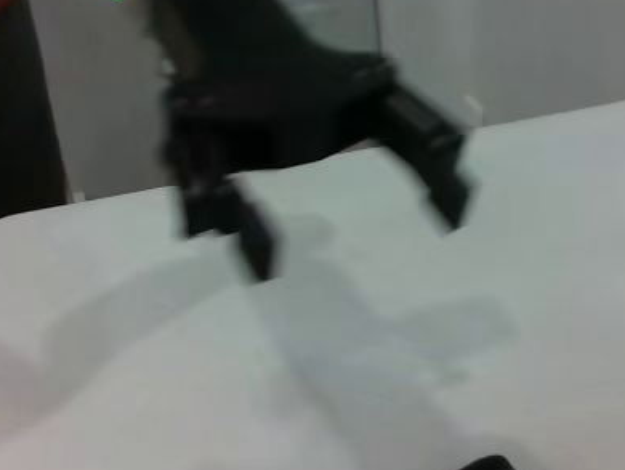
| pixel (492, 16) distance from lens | 1.59 m |
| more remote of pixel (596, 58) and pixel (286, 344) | pixel (596, 58) |
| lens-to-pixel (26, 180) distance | 1.42 m |
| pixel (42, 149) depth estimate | 1.43 m |
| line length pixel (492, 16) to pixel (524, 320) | 1.14 m |
